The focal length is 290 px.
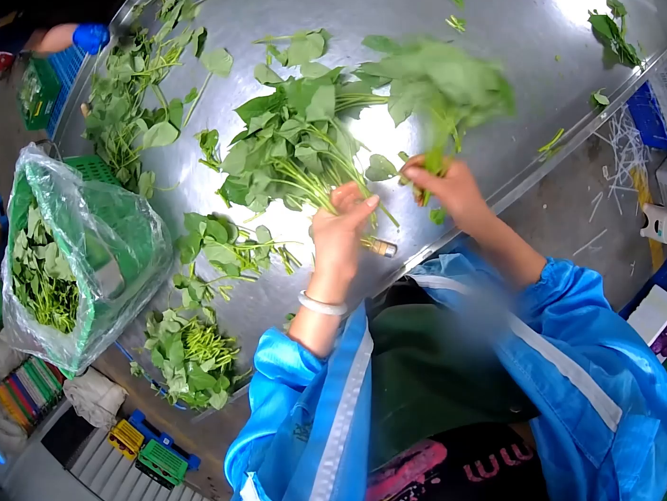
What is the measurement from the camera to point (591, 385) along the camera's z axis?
0.422ft

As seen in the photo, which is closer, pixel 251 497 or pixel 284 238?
pixel 251 497

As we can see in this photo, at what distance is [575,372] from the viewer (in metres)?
0.145

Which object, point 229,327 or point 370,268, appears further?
point 229,327

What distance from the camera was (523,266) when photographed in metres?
0.324

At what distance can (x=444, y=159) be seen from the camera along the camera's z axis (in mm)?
353

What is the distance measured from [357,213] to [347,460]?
29.9 cm

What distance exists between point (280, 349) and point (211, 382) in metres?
0.486

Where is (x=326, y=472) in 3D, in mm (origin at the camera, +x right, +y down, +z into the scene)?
(-9, 173, 179)

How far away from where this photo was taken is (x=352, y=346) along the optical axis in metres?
0.320

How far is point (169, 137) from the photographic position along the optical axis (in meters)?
0.576

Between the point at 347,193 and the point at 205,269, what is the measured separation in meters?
0.448

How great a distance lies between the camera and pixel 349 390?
0.253 meters

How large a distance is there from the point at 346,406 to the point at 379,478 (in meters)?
0.075

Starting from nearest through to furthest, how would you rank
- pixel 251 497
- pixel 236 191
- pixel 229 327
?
pixel 251 497 → pixel 236 191 → pixel 229 327

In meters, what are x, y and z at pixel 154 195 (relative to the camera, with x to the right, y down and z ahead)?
(-0.467, -0.147, 0.648)

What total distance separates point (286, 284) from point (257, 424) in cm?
36.5

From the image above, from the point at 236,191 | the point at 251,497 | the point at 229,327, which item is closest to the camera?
the point at 251,497

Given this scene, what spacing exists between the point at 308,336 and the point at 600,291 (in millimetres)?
400

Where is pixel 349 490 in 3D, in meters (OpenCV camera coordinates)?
(0.008, 0.178, 0.162)

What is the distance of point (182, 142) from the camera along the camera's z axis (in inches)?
23.38

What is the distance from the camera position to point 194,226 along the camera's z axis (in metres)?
0.642

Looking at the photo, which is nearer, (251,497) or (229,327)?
(251,497)
